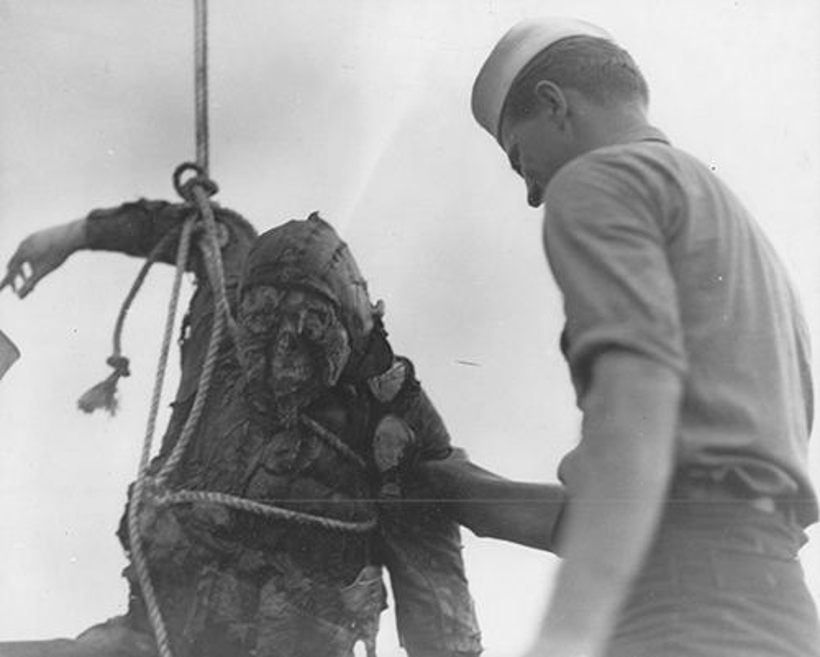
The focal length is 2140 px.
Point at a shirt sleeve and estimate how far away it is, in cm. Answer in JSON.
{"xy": [612, 266], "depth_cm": 269.5}
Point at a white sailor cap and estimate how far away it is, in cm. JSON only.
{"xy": [517, 61], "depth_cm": 305.7}
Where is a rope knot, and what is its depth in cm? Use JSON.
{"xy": [105, 389], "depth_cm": 320.2}
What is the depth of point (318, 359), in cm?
317.9
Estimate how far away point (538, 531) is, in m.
3.07
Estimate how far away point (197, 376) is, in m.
3.22
